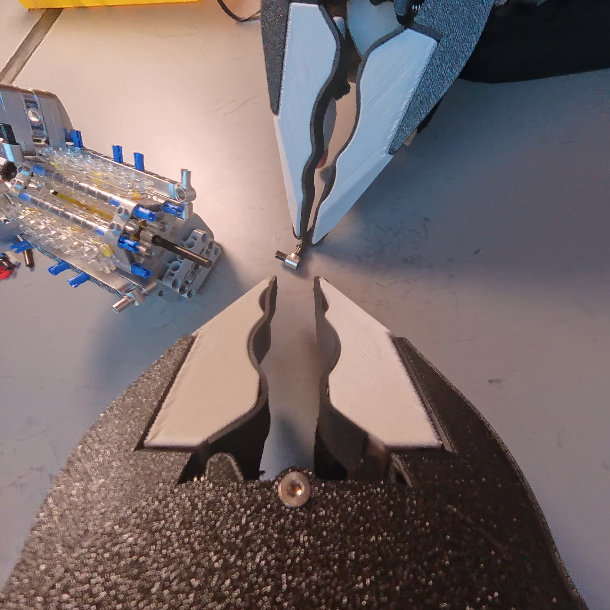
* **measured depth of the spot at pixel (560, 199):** 166 mm
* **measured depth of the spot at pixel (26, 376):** 183 mm
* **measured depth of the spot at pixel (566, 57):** 186 mm
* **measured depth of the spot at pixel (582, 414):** 130 mm
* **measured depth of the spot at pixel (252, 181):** 209 mm
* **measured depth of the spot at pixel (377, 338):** 96 mm
